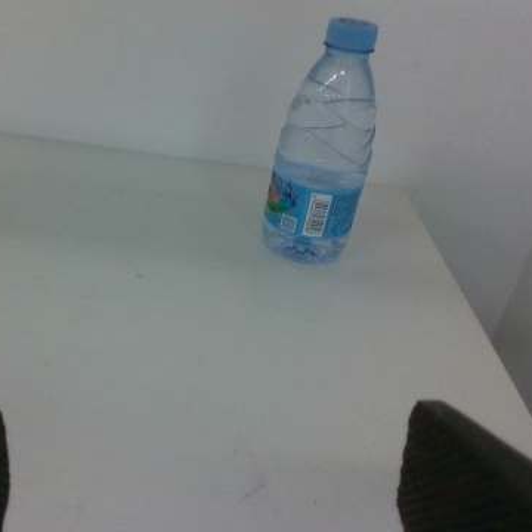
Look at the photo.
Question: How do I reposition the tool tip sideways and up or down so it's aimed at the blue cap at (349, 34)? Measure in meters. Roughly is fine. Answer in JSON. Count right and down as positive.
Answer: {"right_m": 0.10, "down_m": -0.06}

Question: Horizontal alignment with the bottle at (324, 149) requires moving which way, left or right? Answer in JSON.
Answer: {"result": "right"}

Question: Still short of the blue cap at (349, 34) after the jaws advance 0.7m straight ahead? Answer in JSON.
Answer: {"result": false}

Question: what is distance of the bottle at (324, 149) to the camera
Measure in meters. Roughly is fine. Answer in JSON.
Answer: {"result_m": 0.45}

